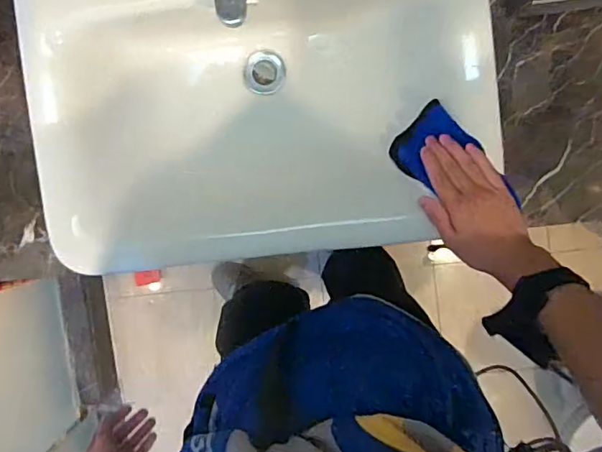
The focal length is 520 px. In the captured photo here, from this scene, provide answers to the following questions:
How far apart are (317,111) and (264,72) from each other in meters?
0.092

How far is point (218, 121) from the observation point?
0.715 metres

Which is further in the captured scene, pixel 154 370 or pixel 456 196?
pixel 154 370

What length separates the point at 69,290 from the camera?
1.326 m

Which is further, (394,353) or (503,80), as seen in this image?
(503,80)

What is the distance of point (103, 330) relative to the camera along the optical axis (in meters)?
1.398

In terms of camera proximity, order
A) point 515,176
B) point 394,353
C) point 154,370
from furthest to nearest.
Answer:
1. point 154,370
2. point 515,176
3. point 394,353

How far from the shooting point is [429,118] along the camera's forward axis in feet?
1.962

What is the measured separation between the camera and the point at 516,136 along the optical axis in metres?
0.668

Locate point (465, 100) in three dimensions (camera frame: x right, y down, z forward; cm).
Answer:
(18.9, -14.6, 58.8)

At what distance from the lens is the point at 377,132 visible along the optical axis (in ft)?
2.202

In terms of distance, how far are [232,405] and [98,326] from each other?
0.951 m

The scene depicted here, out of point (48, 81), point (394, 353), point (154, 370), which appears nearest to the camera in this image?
point (394, 353)

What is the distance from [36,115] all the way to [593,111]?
69.7 centimetres

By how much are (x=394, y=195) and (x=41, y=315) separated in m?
0.937

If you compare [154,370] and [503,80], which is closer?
[503,80]

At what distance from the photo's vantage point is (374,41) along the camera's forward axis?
0.637m

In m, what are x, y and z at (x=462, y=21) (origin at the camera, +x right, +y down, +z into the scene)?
(0.184, -0.234, 0.573)

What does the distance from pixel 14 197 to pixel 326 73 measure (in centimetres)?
47.5

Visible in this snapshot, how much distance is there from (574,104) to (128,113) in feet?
1.909

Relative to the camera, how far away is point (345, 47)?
657 millimetres

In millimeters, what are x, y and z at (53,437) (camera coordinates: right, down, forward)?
(-583, 492, 1256)

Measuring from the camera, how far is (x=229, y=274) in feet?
4.506
